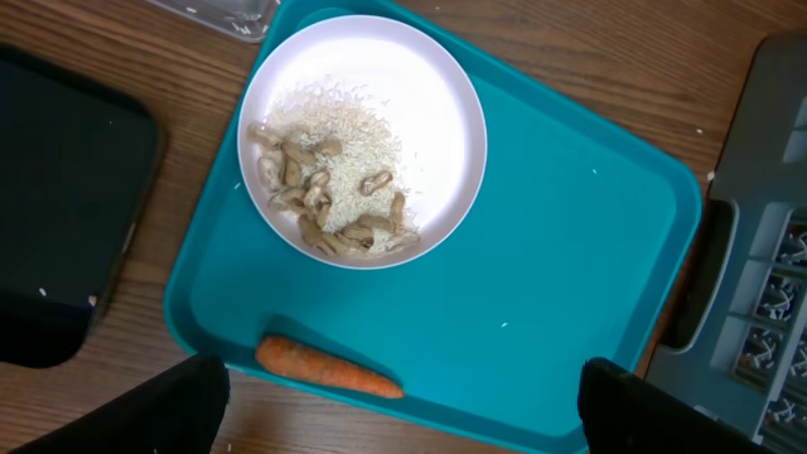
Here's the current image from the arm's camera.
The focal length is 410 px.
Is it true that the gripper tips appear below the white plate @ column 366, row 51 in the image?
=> yes
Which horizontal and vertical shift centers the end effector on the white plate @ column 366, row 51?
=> 29 mm to the left; 57 mm up
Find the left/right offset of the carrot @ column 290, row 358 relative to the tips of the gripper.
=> 86 mm to the left
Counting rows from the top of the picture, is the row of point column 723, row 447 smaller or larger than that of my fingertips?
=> larger
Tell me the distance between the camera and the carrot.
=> 309 mm
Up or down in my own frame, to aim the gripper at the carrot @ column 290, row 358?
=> down
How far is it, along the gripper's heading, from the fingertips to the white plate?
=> 263 mm
